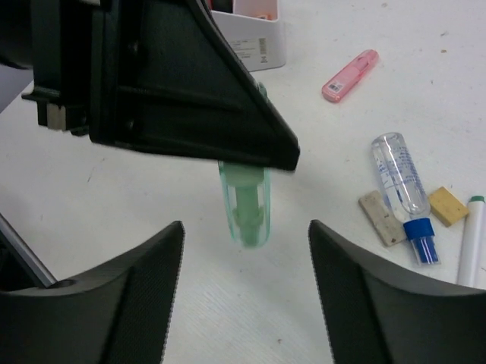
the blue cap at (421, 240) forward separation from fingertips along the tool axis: 1.9 inches
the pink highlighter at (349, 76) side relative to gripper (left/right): Right
